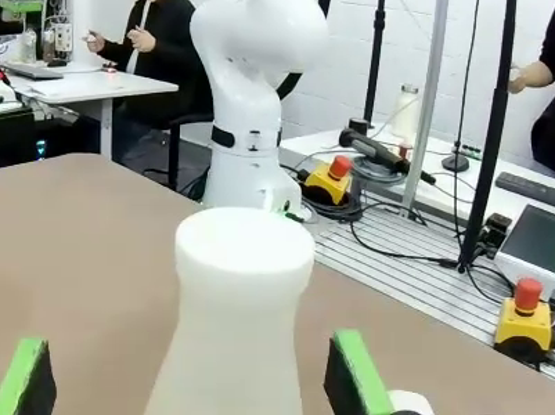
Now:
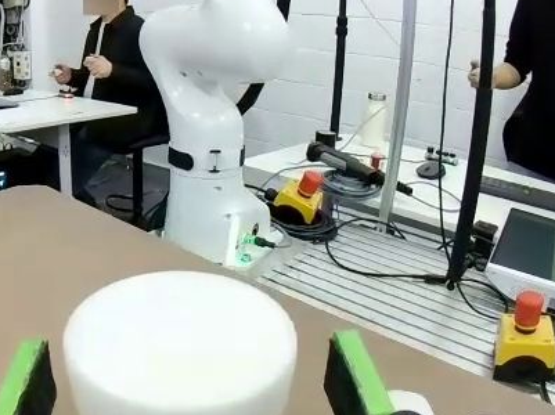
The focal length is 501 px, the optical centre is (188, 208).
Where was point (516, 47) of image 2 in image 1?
[552, 47]
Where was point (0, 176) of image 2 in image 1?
[40, 144]
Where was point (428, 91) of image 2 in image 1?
[461, 87]
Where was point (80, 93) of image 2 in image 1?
[123, 68]
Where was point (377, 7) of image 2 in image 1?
[413, 3]
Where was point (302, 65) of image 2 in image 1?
[340, 53]
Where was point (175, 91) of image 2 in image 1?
[221, 75]
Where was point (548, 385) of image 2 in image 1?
[542, 366]
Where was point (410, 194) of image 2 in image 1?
[433, 184]
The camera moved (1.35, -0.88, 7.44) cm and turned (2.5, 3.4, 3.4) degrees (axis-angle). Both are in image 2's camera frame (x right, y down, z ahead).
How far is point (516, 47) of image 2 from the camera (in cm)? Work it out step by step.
In image 1: (552, 47)
Lens distortion: too large to triangulate
Depth by eye ≈ 131.9 cm
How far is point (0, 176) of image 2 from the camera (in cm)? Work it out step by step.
In image 1: (40, 144)
Lens distortion: too large to triangulate
Depth by eye ≈ 221.7 cm
